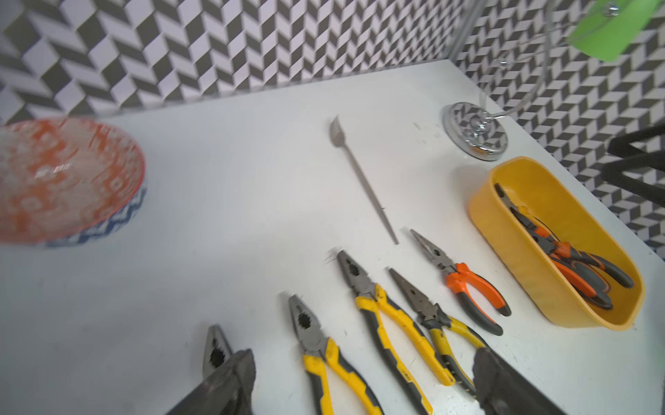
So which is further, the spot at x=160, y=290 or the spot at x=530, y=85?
spot at x=530, y=85
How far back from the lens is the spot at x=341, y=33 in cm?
41.4
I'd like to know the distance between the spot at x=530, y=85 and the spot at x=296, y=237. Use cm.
67.6
